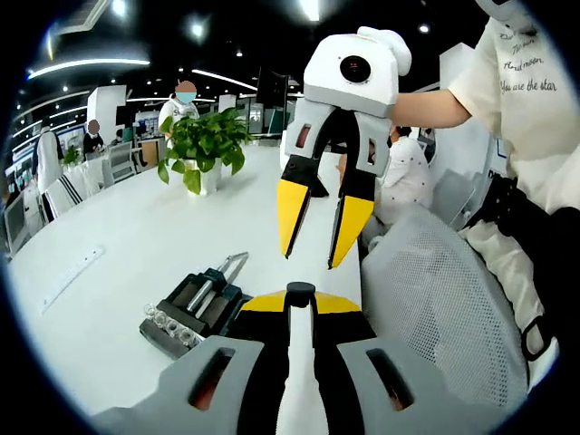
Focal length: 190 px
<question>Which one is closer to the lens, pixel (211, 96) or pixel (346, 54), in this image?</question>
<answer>pixel (346, 54)</answer>
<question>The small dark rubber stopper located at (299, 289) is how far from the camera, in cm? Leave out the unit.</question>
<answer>11.6</answer>
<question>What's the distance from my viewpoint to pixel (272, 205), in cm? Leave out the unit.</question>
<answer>59.3</answer>
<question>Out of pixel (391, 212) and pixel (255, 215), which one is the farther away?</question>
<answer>pixel (391, 212)</answer>
